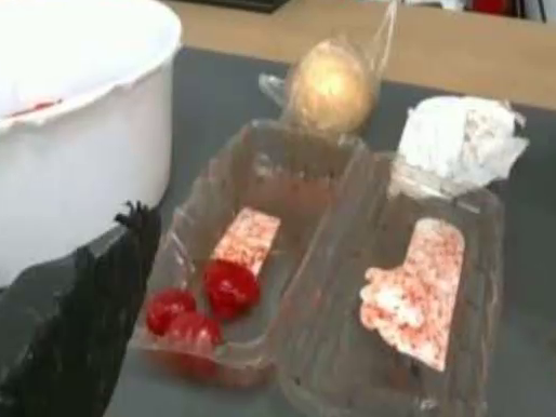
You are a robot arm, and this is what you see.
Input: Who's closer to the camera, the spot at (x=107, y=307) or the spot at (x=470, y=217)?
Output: the spot at (x=107, y=307)
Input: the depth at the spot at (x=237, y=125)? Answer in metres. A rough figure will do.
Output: 0.51 m
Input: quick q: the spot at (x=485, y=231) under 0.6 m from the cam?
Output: yep
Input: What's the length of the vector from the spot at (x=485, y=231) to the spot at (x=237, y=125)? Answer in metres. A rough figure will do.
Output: 0.25 m
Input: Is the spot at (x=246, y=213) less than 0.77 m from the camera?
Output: yep
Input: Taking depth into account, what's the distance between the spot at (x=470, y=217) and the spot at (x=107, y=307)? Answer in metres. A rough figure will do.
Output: 0.34 m
